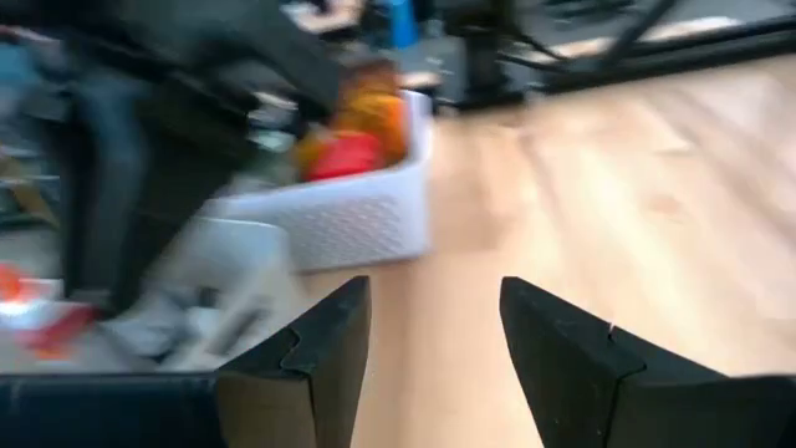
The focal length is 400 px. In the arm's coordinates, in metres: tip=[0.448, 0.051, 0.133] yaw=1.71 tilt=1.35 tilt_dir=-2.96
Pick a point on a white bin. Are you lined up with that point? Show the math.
White bin: at (352, 218)
Spot straight below the gripper: below the picture
Error right in the picture: about -0.061 m
Error up in the picture: about 0.167 m
Picture right, in the arm's axes = (cos(yaw), sin(yaw)) = (cos(1.71), sin(1.71)) = (-0.139, 0.990)
Picture up, in the arm's axes = (-sin(yaw), cos(yaw)) = (-0.990, -0.139)
Move = error right * picture right + error up * picture up = -0.061 * (-0.139, 0.990) + 0.167 * (-0.990, -0.139) = (-0.157, -0.084) m
New position = tip + move = (0.448, 0.051) + (-0.157, -0.084) = (0.291, -0.033) m
Length of the move = sqrt((-0.157)^2 + (-0.084)^2) = 0.178 m
Lined up (within 0.02 m)? 0.178 >= 0.02, so no
